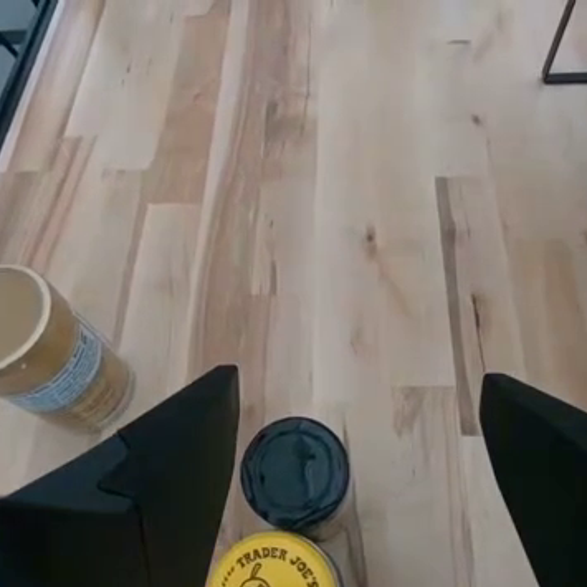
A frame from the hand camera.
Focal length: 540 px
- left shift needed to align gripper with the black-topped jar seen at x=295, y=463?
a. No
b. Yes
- b. Yes
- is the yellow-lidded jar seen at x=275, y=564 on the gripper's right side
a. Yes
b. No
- b. No
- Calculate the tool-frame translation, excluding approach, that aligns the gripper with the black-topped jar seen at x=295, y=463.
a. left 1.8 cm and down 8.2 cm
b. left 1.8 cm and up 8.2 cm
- a. left 1.8 cm and down 8.2 cm
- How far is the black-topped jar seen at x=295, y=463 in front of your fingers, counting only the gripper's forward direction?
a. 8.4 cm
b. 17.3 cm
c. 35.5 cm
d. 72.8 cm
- a. 8.4 cm
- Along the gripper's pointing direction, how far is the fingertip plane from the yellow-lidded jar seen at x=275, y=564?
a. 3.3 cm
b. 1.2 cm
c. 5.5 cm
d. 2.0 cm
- c. 5.5 cm
